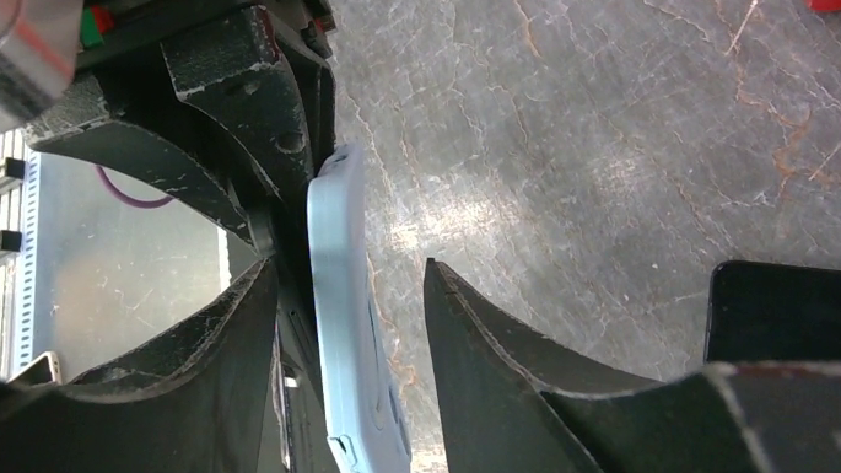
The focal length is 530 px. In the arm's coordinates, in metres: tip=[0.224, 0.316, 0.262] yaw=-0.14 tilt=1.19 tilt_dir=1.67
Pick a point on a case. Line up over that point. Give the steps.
Case: pixel (349, 332)
Going straight down, the gripper lands at: (350, 272)
Error right in the picture ≈ -0.005 m
Error up in the picture ≈ -0.016 m
Picture right, in the arm's axes = (cos(yaw), sin(yaw)) = (cos(-0.14), sin(-0.14)) = (0.990, -0.140)
Picture up, in the arm's axes = (-sin(yaw), cos(yaw)) = (0.140, 0.990)
Move = error right × picture right + error up × picture up = -0.005 × (0.990, -0.140) + (-0.016) × (0.140, 0.990) = (-0.007, -0.015) m
New position = tip + move = (0.224, 0.316) + (-0.007, -0.015) = (0.217, 0.301) m
Length of the move = √((-0.007)² + (-0.015)²) = 0.017 m
Lined up before the move (within 0.02 m)? 0.017 < 0.02, so yes
